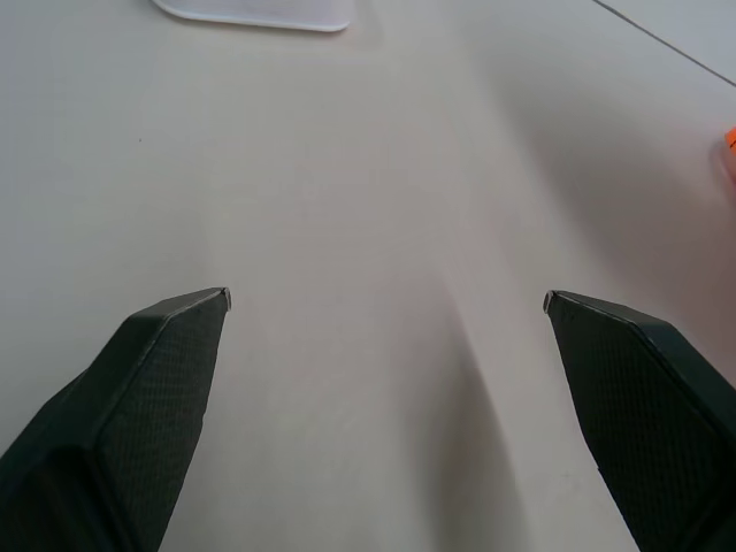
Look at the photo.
### Pixel (503, 472) or pixel (537, 206): which one is farther away from the camera? Reply in plain English.
The farther one is pixel (537, 206).

### What's the camera depth reading for pixel (336, 493)? Reply in plain English.
0.100m from the camera.

### How far off is pixel (462, 505) from pixel (476, 370)? Reply in plain English.
About 0.035m apart.

